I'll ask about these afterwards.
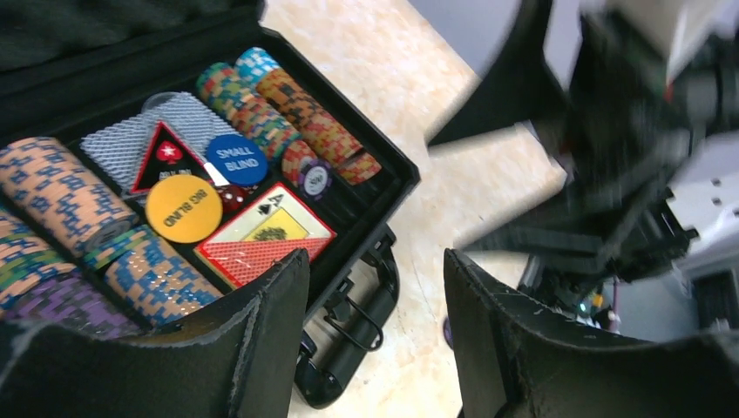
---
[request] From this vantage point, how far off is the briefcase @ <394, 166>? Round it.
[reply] 38 centimeters
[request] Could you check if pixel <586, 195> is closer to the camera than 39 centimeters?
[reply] Yes
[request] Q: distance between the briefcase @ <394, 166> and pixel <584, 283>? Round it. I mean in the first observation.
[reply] 30 centimeters
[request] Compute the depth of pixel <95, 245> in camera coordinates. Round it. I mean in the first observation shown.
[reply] 22 centimeters
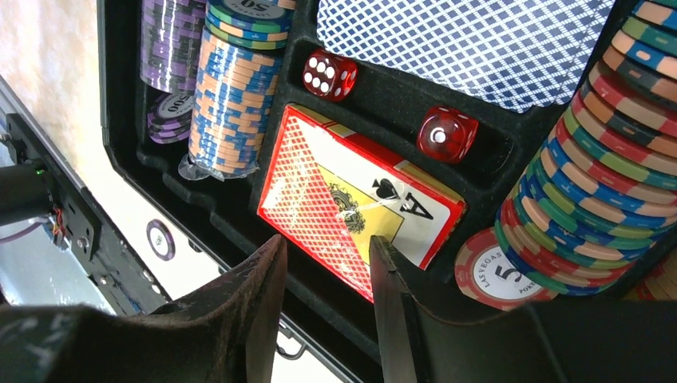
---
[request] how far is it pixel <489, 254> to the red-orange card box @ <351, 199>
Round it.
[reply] 6 centimeters
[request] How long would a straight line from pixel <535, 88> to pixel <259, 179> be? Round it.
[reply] 13 centimeters
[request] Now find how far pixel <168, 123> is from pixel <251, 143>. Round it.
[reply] 6 centimeters
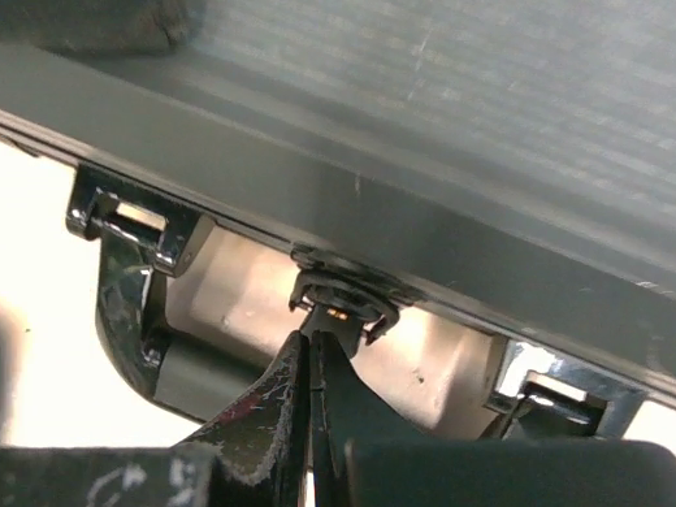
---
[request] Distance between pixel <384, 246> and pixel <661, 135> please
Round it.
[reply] 5 centimeters
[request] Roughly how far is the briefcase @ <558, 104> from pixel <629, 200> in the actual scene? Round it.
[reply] 2 centimeters
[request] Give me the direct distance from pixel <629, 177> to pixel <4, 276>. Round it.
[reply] 19 centimeters
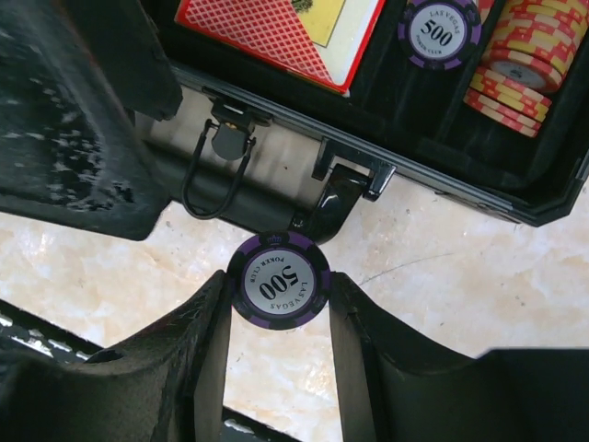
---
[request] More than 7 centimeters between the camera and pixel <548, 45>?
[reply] Yes
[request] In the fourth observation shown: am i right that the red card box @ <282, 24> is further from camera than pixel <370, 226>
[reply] No
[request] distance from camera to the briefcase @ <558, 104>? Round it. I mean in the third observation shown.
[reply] 9 centimeters
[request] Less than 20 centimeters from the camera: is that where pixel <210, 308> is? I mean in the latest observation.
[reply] Yes
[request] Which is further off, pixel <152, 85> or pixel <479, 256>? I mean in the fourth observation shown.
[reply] Pixel <479, 256>
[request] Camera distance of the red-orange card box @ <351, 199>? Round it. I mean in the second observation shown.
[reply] 15 centimeters
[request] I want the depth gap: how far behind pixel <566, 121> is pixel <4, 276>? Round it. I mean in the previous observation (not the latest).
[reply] 10 centimeters
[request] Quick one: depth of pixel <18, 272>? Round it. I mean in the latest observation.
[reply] 23 centimeters
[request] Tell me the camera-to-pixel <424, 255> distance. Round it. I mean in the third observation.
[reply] 10 centimeters
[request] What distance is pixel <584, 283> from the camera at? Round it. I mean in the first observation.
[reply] 47 centimeters
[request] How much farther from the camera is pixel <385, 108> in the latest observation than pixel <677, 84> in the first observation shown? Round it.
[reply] 6 centimeters
